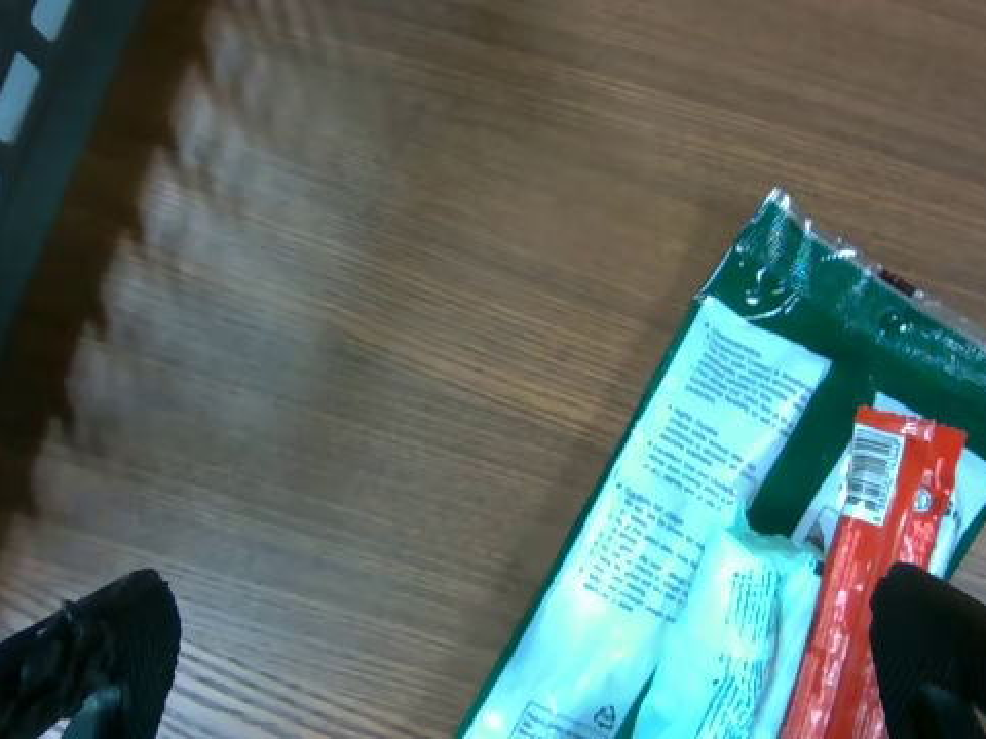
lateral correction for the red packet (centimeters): right 12
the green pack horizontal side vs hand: right
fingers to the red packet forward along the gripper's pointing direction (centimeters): 11
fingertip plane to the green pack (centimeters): 16
